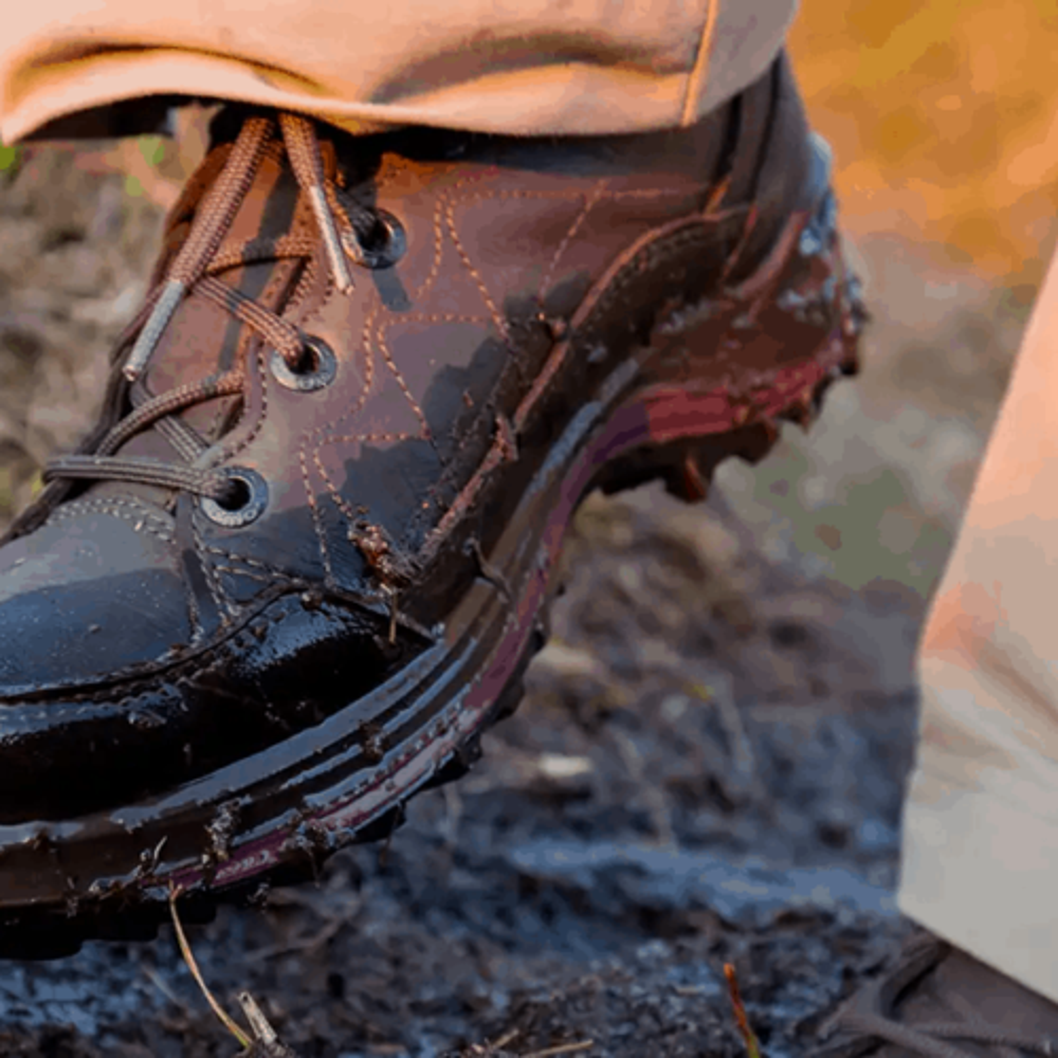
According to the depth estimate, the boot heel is 59.4 centimetres from the camera.
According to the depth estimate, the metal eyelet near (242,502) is 47.3 centimetres from the camera.
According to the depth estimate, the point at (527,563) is 52.9 centimetres from the camera.
